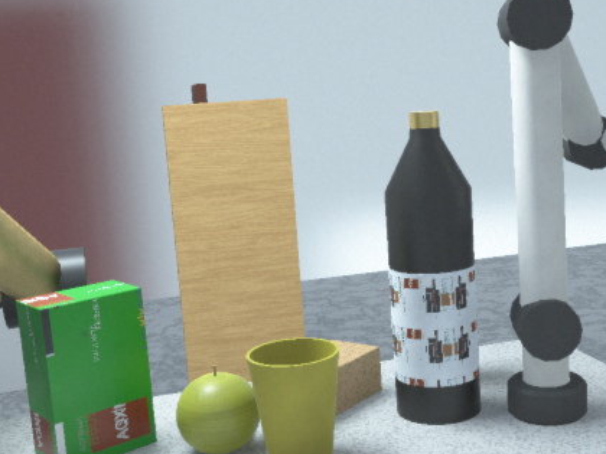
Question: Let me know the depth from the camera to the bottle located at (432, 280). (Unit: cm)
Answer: 82.3 centimetres

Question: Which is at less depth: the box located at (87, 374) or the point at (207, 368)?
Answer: the box located at (87, 374)

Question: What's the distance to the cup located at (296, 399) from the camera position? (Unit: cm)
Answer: 75.3 centimetres

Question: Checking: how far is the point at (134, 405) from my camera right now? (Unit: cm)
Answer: 84.8 centimetres

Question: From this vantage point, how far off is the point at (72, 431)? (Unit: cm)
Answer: 81.1 centimetres

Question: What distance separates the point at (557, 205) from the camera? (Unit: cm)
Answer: 80.2 centimetres

